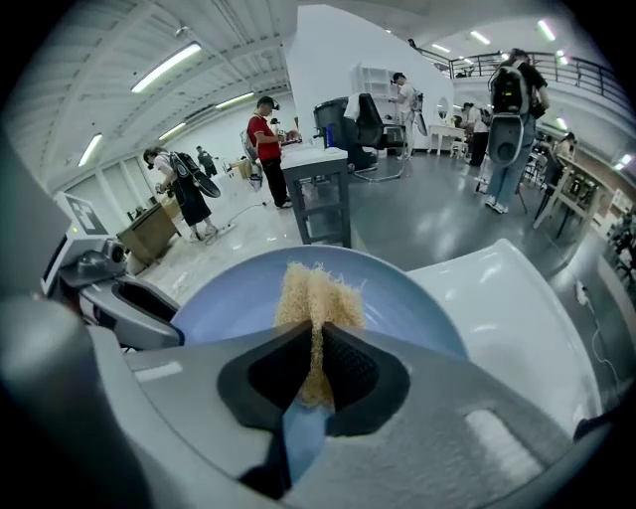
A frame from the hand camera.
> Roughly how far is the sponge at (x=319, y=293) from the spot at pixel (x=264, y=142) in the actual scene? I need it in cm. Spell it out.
one hundred seventy-seven centimetres
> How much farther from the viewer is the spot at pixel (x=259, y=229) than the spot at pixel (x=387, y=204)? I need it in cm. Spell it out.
sixty-nine centimetres
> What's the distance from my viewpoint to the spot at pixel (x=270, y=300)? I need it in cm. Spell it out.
fifteen centimetres
